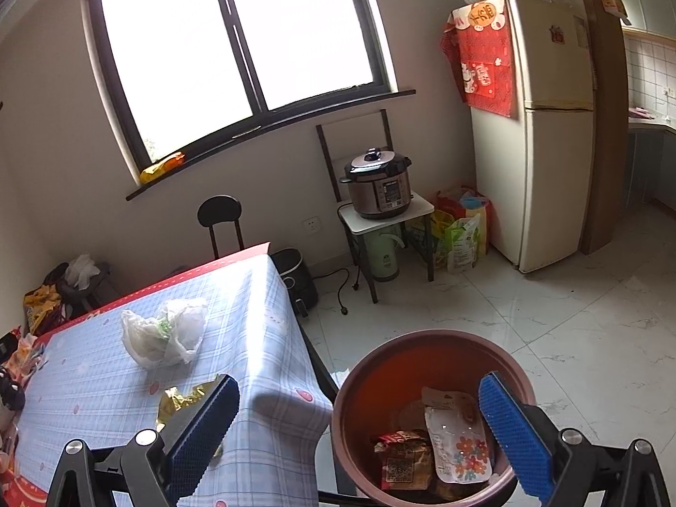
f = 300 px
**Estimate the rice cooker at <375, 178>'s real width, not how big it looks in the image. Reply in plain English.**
The rice cooker at <375, 178> measures 277 millimetres across.

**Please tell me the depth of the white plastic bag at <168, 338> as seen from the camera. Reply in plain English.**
From where the picture was taken, the white plastic bag at <168, 338> is about 438 millimetres away.

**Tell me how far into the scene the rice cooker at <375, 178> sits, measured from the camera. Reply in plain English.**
Looking through the camera, the rice cooker at <375, 178> is about 1138 millimetres away.

